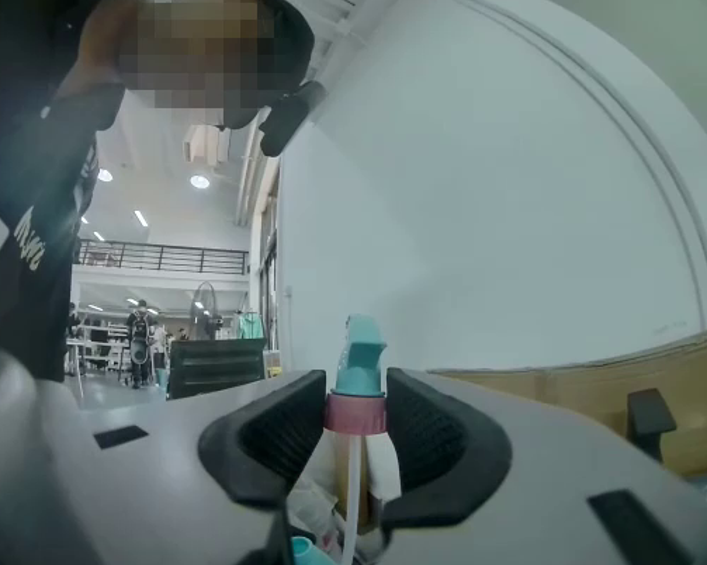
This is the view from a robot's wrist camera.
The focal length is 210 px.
**Question:** Which is further into the scene, the point at <380, 68> or the point at <404, 69>?
**Answer:** point at <380, 68>

**Question:** How far does the point at <449, 314> lie from the point of view of this shot in millimetres? Number only.
**Answer:** 486

**Question:** Pick the farther one: the point at <284, 252> or the point at <433, 100>.
**Answer:** point at <284, 252>

